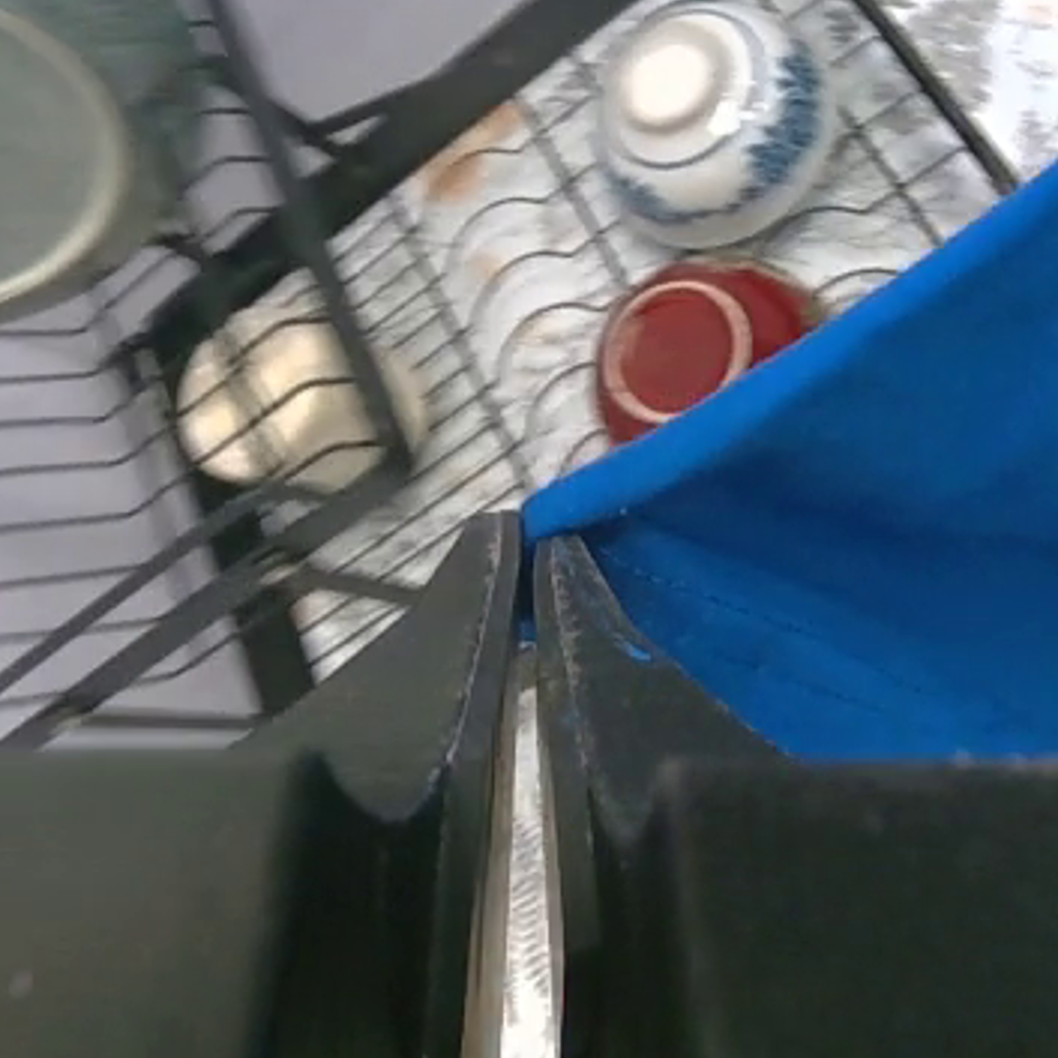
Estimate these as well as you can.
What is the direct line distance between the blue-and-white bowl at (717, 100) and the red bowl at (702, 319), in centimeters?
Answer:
10.1 centimeters
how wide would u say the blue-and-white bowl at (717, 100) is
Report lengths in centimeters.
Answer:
Close to 10.3 centimeters.
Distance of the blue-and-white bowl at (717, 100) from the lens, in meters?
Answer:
0.499 meters, roughly.
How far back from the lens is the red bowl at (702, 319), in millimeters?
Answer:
Somewhere near 467 millimeters.
